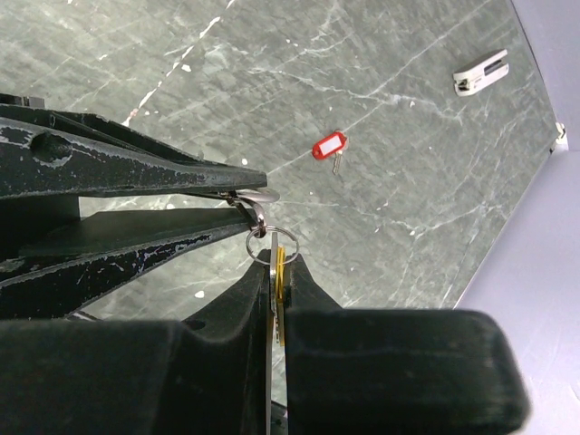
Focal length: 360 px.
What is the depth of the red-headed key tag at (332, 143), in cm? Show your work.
Actual size ≈ 5.0 cm
Opposite edges: (312, 155), (345, 136)
Size in the image = √((345 − 312)² + (155 − 136)²) = 38 px
Distance = focal length × actual size ÷ size in the image = 360 × 5.0 ÷ 38 = 47.4 cm
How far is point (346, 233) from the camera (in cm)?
49.6
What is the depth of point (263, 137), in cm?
40.9
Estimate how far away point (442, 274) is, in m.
0.617
